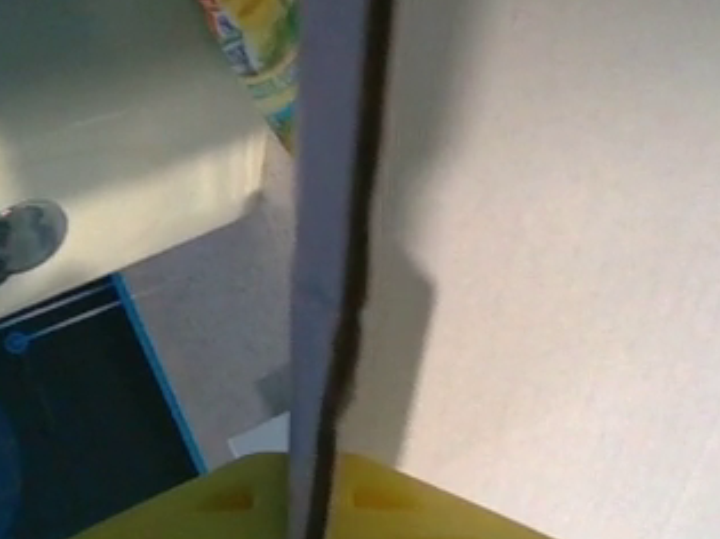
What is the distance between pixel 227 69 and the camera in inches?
14.26

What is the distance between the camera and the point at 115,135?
34.3cm

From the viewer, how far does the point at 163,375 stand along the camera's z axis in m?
0.77

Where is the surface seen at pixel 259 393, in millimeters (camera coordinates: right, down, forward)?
(-60, 72, 533)

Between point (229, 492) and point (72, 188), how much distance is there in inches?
11.25

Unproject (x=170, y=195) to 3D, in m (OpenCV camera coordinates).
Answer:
(-0.082, -0.032, 0.383)

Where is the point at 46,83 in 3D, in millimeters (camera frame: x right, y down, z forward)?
(-119, -70, 327)

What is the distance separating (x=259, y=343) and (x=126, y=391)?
313 millimetres

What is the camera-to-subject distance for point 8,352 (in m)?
0.74

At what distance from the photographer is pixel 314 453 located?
0.08 metres

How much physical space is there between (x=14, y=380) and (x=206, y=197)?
42.2cm

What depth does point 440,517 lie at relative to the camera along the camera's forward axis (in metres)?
0.08

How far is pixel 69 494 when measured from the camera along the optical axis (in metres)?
0.73

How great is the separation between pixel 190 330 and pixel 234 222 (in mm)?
160

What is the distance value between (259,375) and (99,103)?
22.9 centimetres

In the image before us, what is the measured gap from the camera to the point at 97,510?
73.5 cm

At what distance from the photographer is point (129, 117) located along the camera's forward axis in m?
0.34
